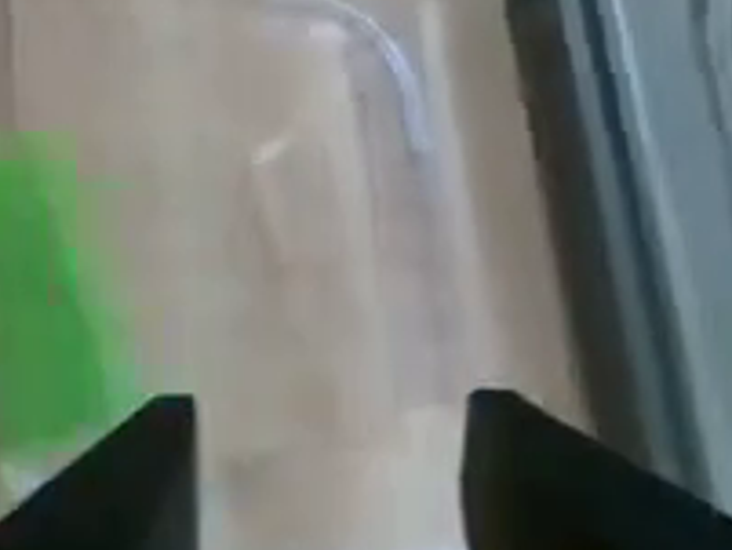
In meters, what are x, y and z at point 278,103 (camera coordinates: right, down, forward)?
(-0.021, -0.039, 0.272)

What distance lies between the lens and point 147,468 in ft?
0.28

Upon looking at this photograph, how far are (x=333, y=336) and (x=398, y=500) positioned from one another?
38 millimetres

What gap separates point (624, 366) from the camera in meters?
0.29

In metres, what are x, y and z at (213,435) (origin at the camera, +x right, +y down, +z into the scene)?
(-0.031, 0.032, 0.240)

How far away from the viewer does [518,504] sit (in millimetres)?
93

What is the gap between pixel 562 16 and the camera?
30.8 cm

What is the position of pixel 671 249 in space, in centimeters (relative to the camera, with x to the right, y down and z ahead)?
(7.4, -0.6, 30.2)

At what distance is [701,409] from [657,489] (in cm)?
21.1

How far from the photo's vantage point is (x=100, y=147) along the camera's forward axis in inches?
9.72

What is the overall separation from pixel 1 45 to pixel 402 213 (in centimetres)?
9.8

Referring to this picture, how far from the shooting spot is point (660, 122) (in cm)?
31.0

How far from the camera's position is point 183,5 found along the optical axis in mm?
267

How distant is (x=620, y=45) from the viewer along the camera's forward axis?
1.019ft

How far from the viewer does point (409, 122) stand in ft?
0.95

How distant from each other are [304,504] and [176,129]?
8.5 cm

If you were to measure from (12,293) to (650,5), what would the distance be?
18.6cm

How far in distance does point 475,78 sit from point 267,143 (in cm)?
6.4
